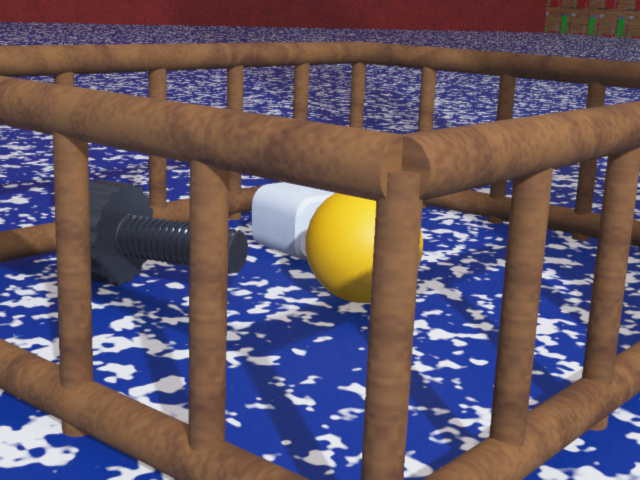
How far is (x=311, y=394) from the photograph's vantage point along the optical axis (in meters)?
0.26

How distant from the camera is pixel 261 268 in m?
0.38

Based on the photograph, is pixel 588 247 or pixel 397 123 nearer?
pixel 588 247

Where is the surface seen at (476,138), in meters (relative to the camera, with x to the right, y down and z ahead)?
(0.028, -0.018, 0.167)

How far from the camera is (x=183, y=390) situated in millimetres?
261

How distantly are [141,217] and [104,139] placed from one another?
0.15m

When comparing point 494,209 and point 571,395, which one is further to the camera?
point 494,209

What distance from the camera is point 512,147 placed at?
17.5cm

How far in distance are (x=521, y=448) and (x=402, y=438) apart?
52 millimetres

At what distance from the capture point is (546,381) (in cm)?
27.7

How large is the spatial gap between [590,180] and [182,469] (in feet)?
0.98

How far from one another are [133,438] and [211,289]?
45 mm

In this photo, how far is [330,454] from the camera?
0.23 meters

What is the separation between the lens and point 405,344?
0.16m

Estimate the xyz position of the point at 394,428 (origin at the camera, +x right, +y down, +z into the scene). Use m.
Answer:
(0.013, 0.033, 0.166)

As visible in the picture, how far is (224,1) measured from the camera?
11.080ft

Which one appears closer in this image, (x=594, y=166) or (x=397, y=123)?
(x=594, y=166)
